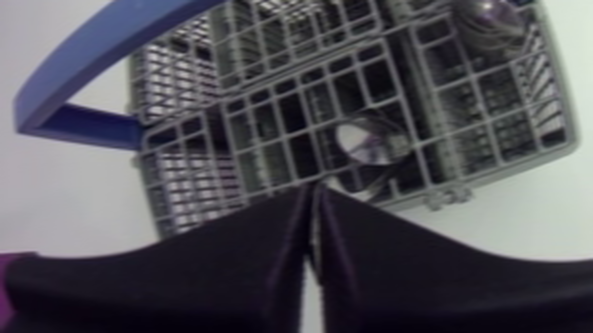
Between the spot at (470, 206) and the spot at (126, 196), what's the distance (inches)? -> 12.6 inches
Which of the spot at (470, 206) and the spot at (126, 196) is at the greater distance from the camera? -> the spot at (126, 196)
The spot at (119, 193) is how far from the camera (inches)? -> 16.7 inches
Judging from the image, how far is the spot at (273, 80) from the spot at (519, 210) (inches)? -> 7.4 inches
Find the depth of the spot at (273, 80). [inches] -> 7.0 inches
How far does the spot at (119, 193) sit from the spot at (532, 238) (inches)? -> 14.9 inches
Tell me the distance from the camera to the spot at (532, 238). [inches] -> 10.1 inches
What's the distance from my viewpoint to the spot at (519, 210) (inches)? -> 10.2 inches
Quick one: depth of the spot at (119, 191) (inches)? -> 16.7 inches
